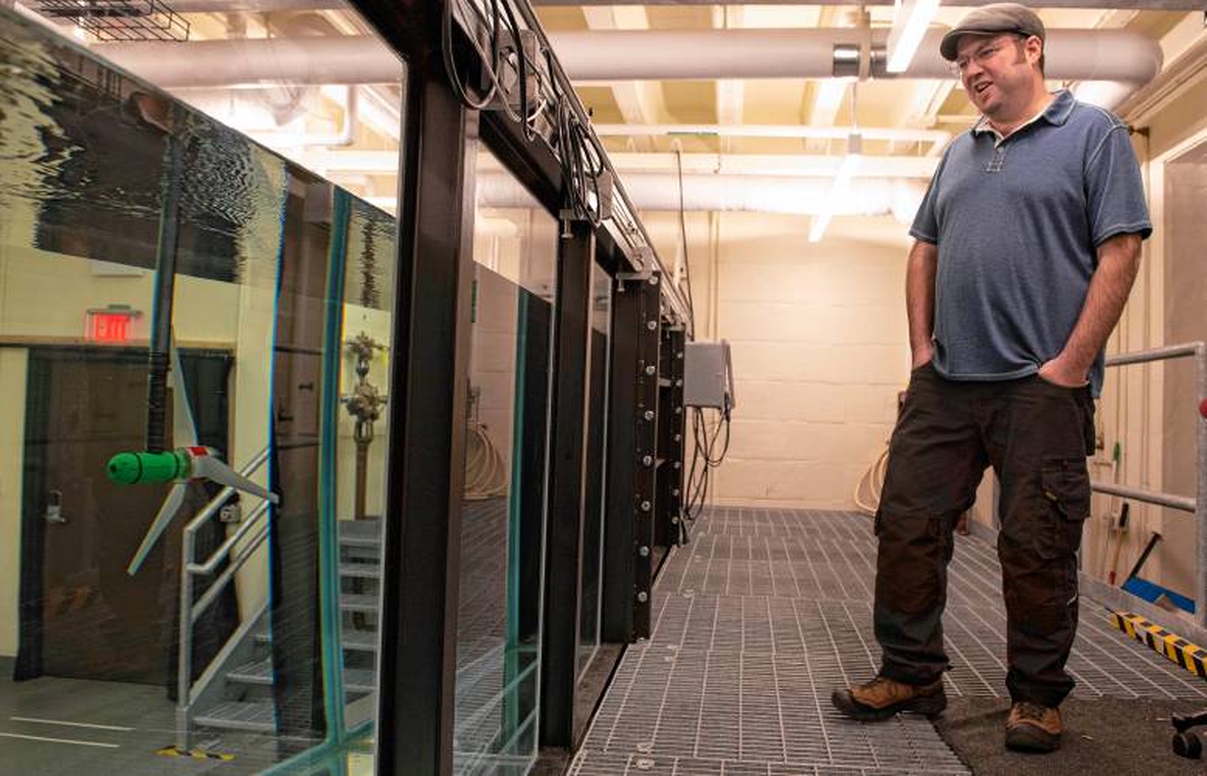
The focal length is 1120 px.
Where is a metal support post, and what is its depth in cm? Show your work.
Location: (563, 492)
Edge pixels: (554, 744), (577, 222)
Span in pixels = √((577 - 554)² + (744 - 222)²) = 523 px
Actual span ≈ 118.7 cm
Depth = focal length · actual span / span in pixels = 1120 · 118.7 / 523 = 254.2 cm
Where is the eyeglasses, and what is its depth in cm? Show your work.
Location: (982, 55)
Edge pixels: (951, 70), (1023, 36)
Span in pixels = √((1023 - 951)² + (70 - 36)²) = 80 px
Actual span ≈ 17.8 cm
Depth = focal length · actual span / span in pixels = 1120 · 17.8 / 80 = 249.2 cm
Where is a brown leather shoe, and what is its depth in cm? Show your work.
Location: (889, 699)
Edge pixels: (830, 700), (945, 697)
Span in pixels = √((945 - 830)² + (700 - 697)²) = 115 px
Actual span ≈ 27.8 cm
Depth = focal length · actual span / span in pixels = 1120 · 27.8 / 115 = 270.7 cm
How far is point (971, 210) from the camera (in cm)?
262.4
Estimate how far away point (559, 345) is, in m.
2.58
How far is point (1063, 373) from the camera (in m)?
2.47
